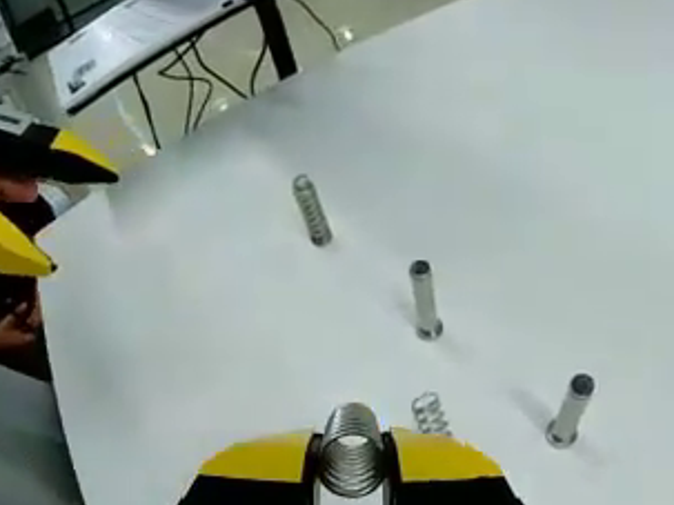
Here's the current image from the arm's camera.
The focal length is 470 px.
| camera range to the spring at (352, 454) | 0.106 m |
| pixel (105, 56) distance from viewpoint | 0.438 m |
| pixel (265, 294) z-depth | 0.333 m |
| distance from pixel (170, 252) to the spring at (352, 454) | 0.329 m |
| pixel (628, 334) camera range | 0.238 m |
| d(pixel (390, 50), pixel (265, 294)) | 0.412 m |
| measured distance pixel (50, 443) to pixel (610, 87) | 0.611 m |
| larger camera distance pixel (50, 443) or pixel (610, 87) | pixel (610, 87) |
